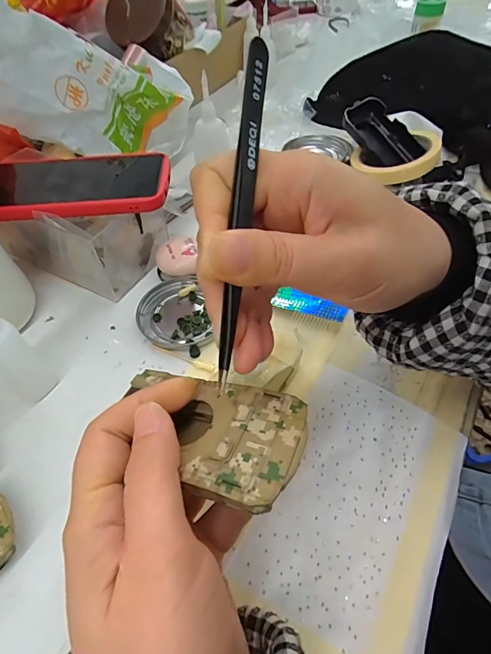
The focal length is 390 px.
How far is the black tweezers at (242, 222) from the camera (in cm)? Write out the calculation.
Edges: (262, 38), (219, 395)
Physical size across the line of sight ≈ 13.6 cm
Size in the image = √((262 − 219)² + (395 − 38)²) = 360 px
Distance = focal length × physical size / size in the image = 390 × 13.6 / 360 = 14.7 cm
